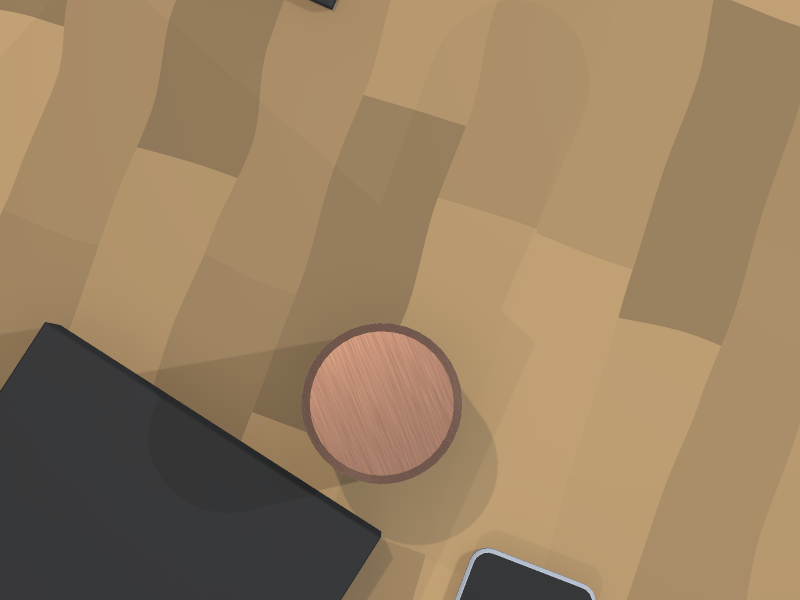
**Question:** does the camera sit more than 0.58 m from the can seen at x=381, y=403
Yes or no?
**Answer:** yes

**Question:** At what distance from the camera does the surface at x=129, y=85 appear? No need to be exact.
**Answer:** approx. 0.89 m

**Question:** What's the distance between the can seen at x=381, y=403 and the surface at x=617, y=5? No need to be exact.
**Answer:** approx. 0.27 m

